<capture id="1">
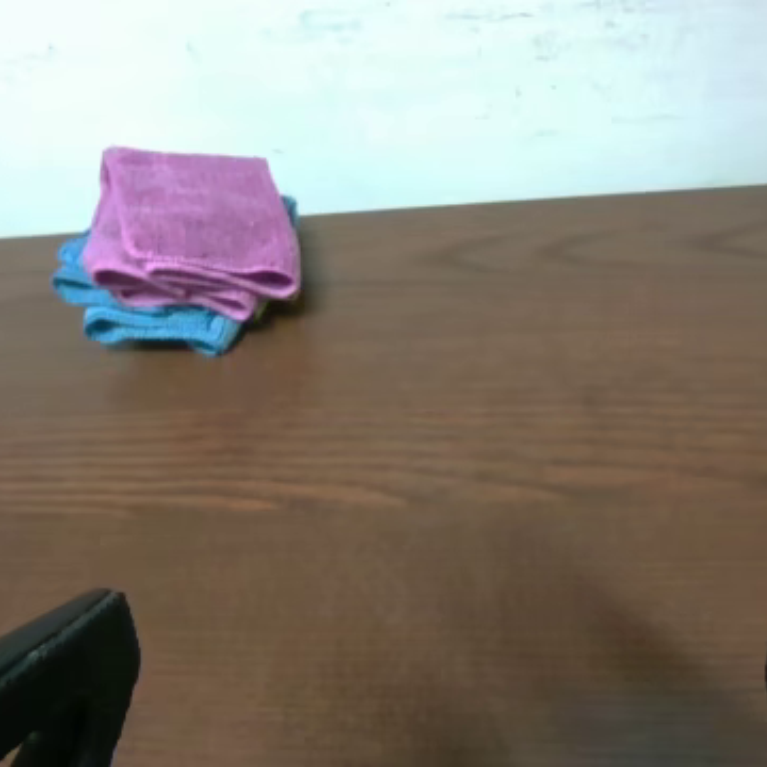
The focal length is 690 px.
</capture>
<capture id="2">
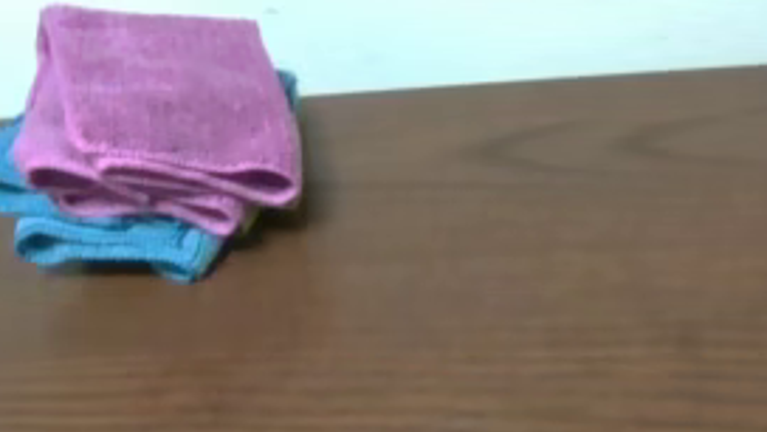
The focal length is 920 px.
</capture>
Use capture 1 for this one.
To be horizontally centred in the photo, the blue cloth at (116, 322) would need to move right.
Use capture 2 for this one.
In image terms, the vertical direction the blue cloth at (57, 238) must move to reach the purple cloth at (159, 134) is up.
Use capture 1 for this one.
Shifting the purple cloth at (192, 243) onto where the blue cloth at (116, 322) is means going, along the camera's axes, 5.5 centimeters left, 4.6 centimeters down and 1.6 centimeters forward.
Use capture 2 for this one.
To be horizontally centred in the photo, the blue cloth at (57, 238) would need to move right.
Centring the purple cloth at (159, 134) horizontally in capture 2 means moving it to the right.
